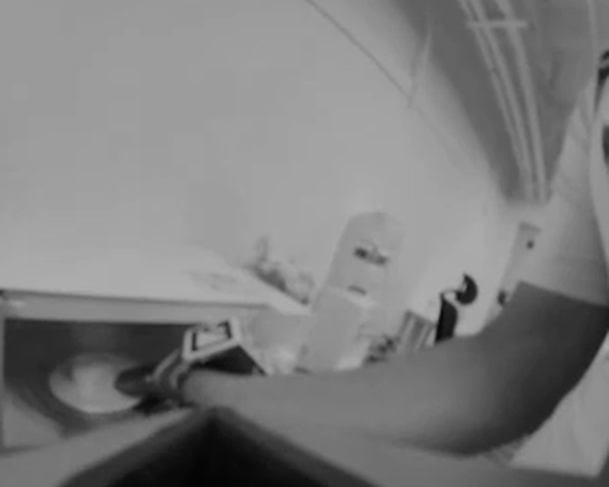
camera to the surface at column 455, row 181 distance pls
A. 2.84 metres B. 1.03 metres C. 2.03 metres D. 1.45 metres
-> A
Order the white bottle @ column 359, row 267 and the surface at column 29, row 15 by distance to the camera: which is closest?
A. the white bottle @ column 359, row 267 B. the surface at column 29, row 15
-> B
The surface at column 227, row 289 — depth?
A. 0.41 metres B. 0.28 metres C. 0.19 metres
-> A
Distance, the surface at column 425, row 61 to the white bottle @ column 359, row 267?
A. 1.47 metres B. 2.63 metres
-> A
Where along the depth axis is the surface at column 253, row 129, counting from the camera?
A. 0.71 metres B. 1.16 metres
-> B
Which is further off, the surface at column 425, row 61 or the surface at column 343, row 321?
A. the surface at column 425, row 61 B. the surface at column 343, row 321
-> A
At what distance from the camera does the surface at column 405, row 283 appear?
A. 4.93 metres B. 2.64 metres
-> B
